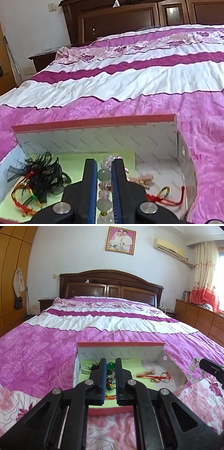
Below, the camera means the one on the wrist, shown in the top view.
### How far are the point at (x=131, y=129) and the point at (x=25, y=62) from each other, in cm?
approx. 240.3 centimetres

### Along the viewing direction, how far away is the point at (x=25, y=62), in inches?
approx. 94.2 inches

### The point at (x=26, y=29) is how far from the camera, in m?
approx. 2.209 metres

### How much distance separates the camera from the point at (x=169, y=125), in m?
approx. 0.292 metres

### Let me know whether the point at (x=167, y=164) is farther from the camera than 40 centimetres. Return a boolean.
false

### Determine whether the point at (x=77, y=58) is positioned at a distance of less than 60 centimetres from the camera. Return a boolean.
false

